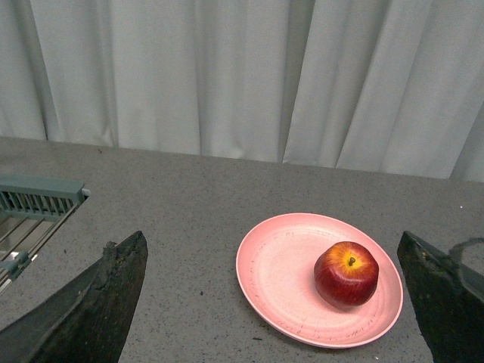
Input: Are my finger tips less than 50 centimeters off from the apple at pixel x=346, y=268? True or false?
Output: true
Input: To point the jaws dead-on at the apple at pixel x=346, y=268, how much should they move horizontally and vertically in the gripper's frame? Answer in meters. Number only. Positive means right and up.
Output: (0.118, -0.203)
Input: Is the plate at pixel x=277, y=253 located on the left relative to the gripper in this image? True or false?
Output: false
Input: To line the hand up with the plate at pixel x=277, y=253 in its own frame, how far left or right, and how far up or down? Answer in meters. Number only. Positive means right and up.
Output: (0.047, -0.261)
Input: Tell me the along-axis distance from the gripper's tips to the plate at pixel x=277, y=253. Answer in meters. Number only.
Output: 0.277
